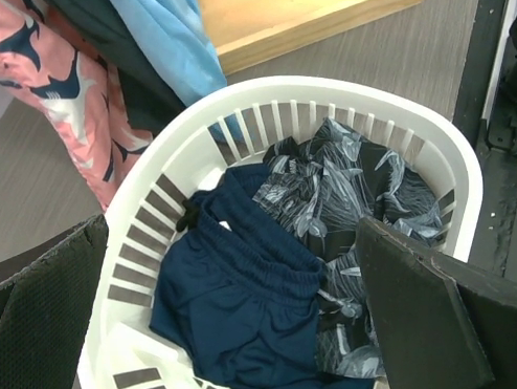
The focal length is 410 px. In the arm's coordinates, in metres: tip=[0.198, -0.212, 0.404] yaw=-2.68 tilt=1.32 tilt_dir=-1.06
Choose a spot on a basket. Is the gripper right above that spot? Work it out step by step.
Basket: pixel (135, 375)
Going straight down, the gripper lands at: (295, 316)
Offset right in the image ≈ -0.165 m
Offset up in the image ≈ -0.054 m
Image right, in the arm's axes = (cos(yaw), sin(yaw)) = (cos(-2.68), sin(-2.68)) = (-0.895, -0.445)
Image up, in the arm's axes = (-sin(yaw), cos(yaw)) = (0.445, -0.895)
Move = offset right · image right + offset up · image up = -0.165 · (-0.895, -0.445) + (-0.054) · (0.445, -0.895) = (0.124, 0.122) m
Goal = tip + move = (0.198, -0.212) + (0.124, 0.122) = (0.322, -0.090) m
Distance to move = √(0.124² + 0.122²) = 0.174 m
Lined up (within 0.02 m)? 0.174 ≥ 0.02, so no
